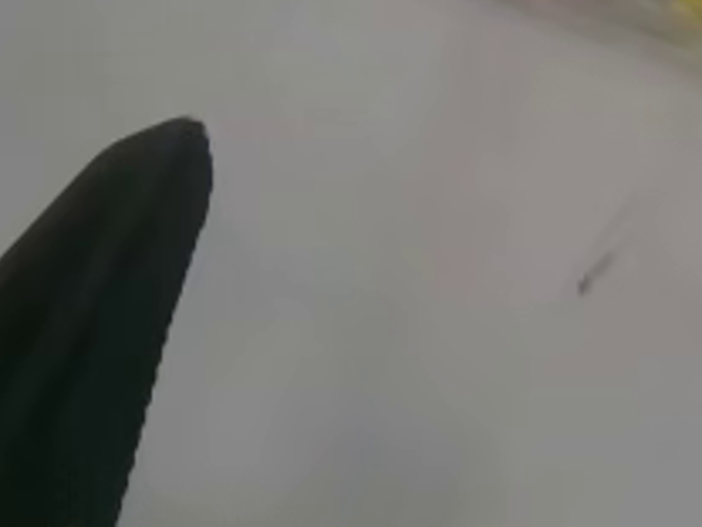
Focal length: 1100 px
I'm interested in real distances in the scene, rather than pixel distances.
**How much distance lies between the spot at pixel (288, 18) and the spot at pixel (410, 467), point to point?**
159 millimeters

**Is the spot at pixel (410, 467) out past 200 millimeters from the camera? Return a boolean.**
true

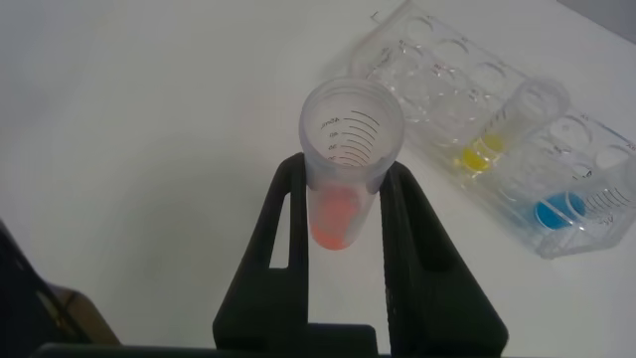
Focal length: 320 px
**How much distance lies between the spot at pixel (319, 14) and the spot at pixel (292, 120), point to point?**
138 millimeters

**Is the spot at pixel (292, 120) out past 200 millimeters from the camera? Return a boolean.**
true

